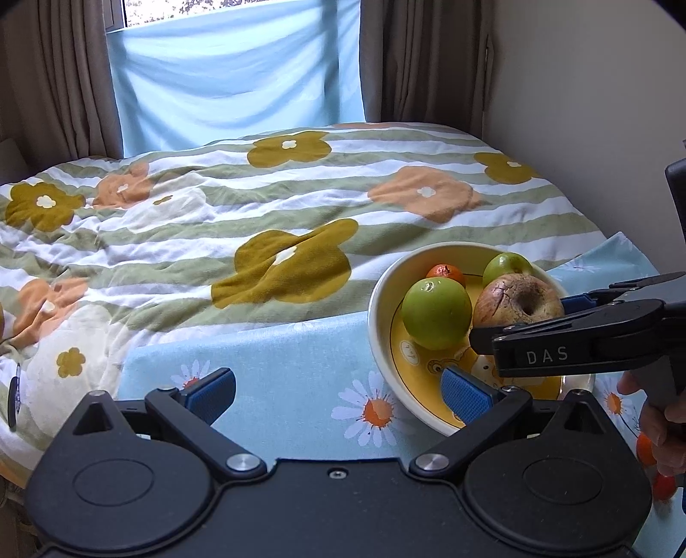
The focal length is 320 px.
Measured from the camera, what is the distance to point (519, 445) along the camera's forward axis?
61 mm

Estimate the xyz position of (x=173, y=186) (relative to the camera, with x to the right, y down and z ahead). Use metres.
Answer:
(-0.474, -0.321, 0.799)

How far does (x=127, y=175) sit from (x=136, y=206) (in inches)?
9.39

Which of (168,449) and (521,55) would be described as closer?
(168,449)

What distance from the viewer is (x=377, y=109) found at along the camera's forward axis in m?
1.218

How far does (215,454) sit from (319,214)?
0.665 meters

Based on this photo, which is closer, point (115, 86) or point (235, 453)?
point (235, 453)

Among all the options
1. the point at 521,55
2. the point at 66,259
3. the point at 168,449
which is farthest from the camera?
the point at 521,55

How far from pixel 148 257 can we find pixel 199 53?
3.215ft

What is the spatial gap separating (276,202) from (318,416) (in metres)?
0.621

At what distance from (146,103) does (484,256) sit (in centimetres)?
145.8

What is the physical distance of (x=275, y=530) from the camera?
43mm

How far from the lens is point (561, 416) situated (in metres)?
0.071

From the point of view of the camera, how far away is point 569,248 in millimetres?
576

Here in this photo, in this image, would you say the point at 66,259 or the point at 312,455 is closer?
the point at 312,455

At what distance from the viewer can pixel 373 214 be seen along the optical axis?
65.8 cm

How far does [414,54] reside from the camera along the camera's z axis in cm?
99.8

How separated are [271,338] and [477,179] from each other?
2.636 feet

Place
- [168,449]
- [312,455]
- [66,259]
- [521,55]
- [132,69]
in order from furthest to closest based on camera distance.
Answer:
[132,69] → [521,55] → [66,259] → [312,455] → [168,449]

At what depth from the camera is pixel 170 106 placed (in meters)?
1.062

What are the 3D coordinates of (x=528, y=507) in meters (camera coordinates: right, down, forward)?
(0.035, 0.039, 0.042)

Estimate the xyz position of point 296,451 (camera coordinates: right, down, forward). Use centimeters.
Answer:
(-2.8, 10.4, 19.9)

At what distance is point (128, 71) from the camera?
87.1 cm
